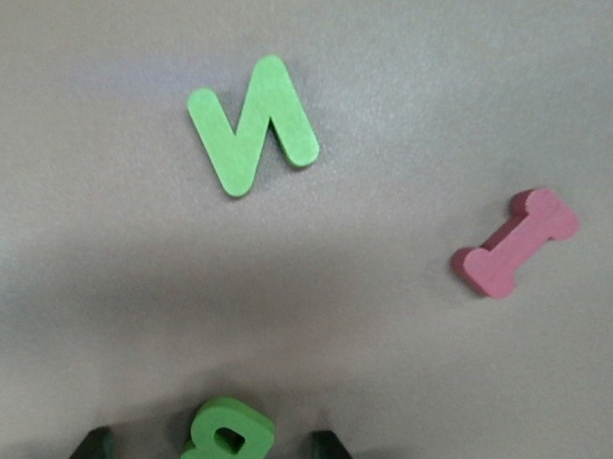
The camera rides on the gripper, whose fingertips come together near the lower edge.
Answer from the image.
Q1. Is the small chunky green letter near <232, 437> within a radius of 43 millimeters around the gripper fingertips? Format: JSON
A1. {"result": true}

